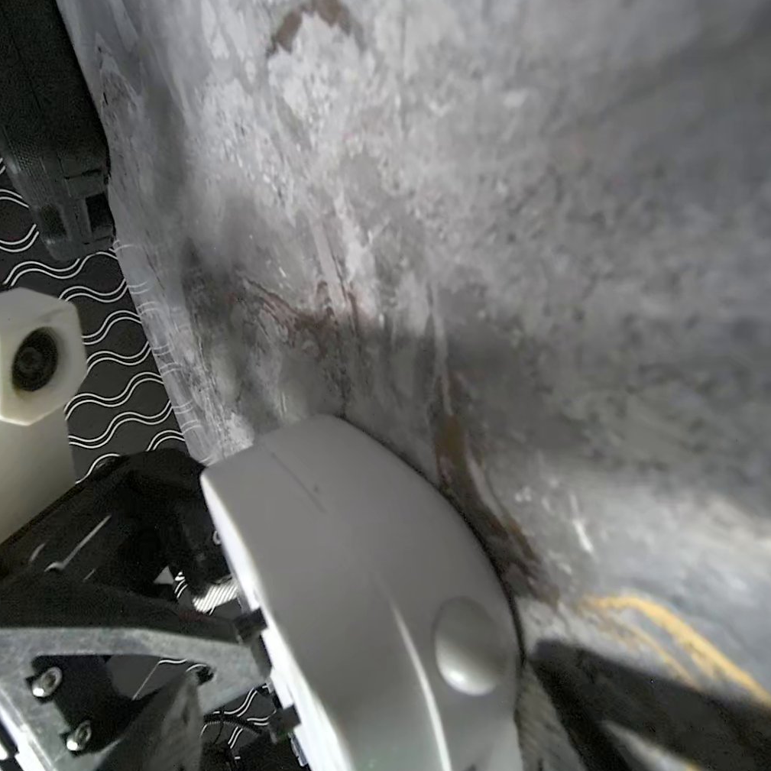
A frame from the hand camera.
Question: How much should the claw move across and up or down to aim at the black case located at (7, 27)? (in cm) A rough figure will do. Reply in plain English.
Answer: 23 cm to the left and 15 cm up should do it.

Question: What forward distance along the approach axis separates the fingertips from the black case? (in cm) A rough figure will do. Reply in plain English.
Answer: That'd be 33 cm.

